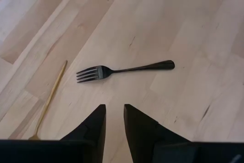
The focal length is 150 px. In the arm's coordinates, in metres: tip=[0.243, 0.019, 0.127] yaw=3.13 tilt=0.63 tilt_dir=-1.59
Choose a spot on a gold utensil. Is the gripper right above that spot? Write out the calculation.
Gold utensil: at (49, 99)
Spot straight below the gripper: (106, 119)
Gap right in the picture ≈ -0.097 m
Gap up in the picture ≈ 0.034 m
Picture right, in the arm's axes = (cos(yaw), sin(yaw)) = (cos(3.13), sin(3.13)) = (-1.000, 0.012)
Picture up, in the arm's axes = (-sin(yaw), cos(yaw)) = (-0.012, -1.000)
Move = gap right × picture right + gap up × picture up = -0.097 × (-1.000, 0.012) + 0.034 × (-0.012, -1.000) = (0.097, -0.035) m
New position = tip + move = (0.243, 0.019) + (0.097, -0.035) = (0.340, -0.016) m
Distance to move = √(0.097² + (-0.035)²) = 0.103 m
Lined up (within 0.02 m)? 0.103 ≥ 0.02, so no
